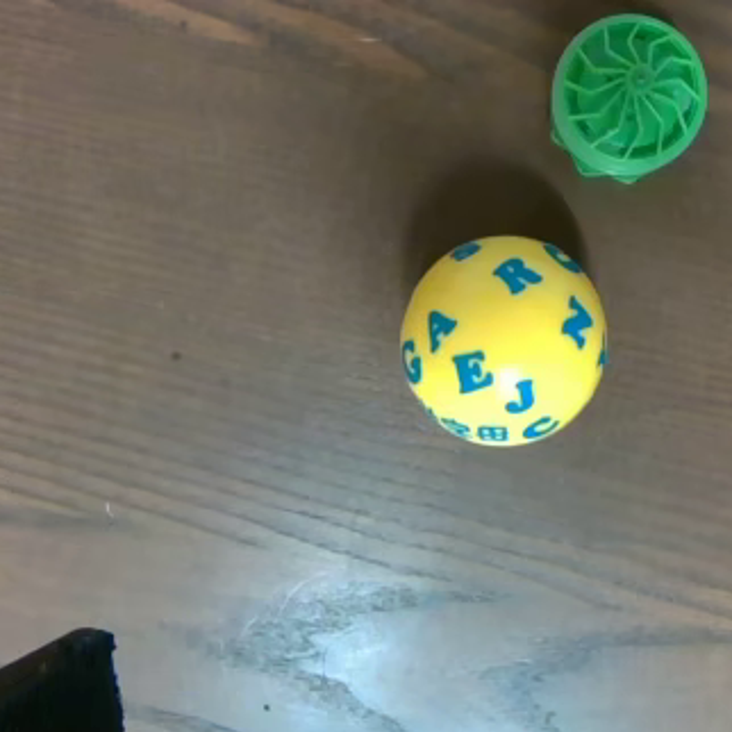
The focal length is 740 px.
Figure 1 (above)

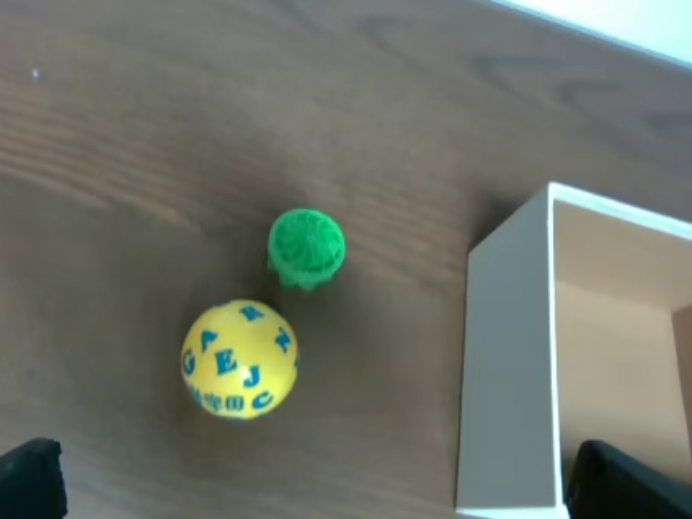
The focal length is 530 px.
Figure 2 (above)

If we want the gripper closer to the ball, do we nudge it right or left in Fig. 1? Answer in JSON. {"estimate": "right"}
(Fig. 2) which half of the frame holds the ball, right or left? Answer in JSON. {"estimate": "left"}
